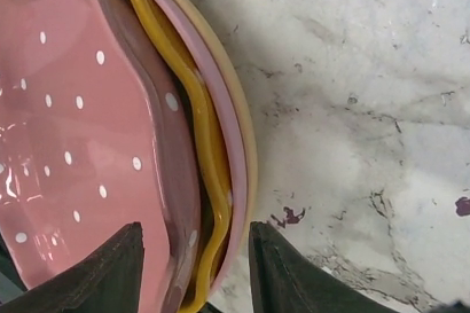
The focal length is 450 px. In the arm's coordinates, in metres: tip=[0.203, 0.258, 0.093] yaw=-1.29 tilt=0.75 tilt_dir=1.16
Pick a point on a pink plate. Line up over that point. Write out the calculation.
Pink plate: at (86, 150)
Where the gripper would land: (303, 157)
Gap right in the image ≈ -0.094 m
Gap up in the image ≈ -0.001 m
Image right, in the arm's axes = (cos(yaw), sin(yaw)) = (cos(-1.29), sin(-1.29)) = (0.277, -0.961)
Image up, in the arm's axes = (-sin(yaw), cos(yaw)) = (0.961, 0.277)
Move = gap right × image right + gap up × image up = -0.094 × (0.277, -0.961) + (-0.001) × (0.961, 0.277) = (-0.027, 0.090) m
New position = tip + move = (0.203, 0.258) + (-0.027, 0.090) = (0.176, 0.348) m
Distance to move = √((-0.027)² + 0.090²) = 0.094 m
Lined up before moving (within 0.02 m)? 0.094 ≥ 0.02, so no
